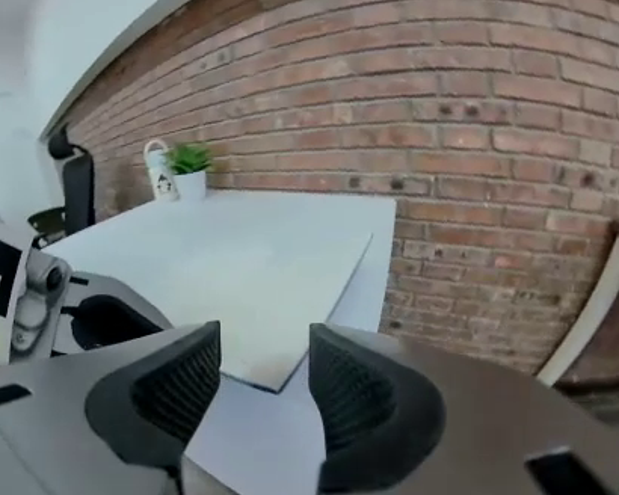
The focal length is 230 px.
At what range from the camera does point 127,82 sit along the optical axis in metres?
0.70

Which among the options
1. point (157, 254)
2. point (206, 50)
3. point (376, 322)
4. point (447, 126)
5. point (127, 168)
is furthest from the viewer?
point (127, 168)

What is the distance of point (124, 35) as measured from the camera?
0.47 metres

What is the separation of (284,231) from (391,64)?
46.6cm

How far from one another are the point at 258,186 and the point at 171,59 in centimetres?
62.6

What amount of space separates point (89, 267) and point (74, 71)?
1.35 metres

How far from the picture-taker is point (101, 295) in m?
0.14

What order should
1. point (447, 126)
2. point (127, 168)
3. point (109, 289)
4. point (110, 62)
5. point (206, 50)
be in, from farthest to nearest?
point (127, 168), point (110, 62), point (206, 50), point (447, 126), point (109, 289)

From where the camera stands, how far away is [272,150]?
64.7 cm

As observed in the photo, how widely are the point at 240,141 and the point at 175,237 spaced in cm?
40.1

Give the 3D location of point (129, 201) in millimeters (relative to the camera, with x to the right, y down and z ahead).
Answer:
(-1100, -258, 1112)

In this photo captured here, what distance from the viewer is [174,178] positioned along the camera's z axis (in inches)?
24.26

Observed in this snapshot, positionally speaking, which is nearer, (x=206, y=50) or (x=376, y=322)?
(x=376, y=322)

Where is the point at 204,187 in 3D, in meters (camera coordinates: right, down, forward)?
(-0.341, -0.193, 0.680)

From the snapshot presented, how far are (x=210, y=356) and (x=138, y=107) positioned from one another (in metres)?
1.21

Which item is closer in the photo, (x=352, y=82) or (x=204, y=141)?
(x=352, y=82)

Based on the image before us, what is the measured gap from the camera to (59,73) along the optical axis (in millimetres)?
672

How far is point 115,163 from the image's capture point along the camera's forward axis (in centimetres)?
101.3

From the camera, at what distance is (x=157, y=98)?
0.69 m

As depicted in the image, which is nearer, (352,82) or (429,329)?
(352,82)

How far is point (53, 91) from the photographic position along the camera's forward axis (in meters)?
0.79

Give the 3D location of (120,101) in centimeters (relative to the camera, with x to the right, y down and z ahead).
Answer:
(-95.7, -74.5, 77.3)

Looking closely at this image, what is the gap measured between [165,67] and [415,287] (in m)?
1.20
